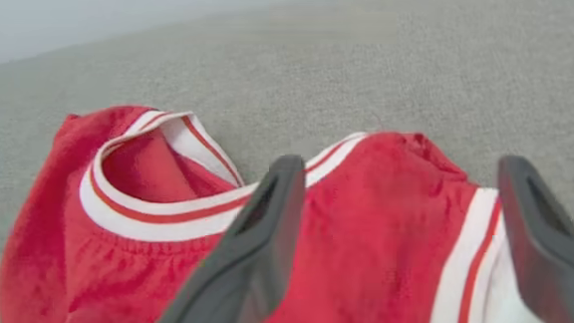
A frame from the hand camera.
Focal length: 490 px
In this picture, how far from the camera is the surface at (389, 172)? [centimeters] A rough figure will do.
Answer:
The depth is 19 cm.
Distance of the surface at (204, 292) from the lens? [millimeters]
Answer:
Around 78 mm.
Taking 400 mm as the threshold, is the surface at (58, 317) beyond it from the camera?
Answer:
No
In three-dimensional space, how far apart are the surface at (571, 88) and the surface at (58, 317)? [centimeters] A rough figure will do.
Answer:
The distance is about 27 cm.
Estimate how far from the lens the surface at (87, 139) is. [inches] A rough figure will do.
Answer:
The depth is 11 in.
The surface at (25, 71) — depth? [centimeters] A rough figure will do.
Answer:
49 cm.
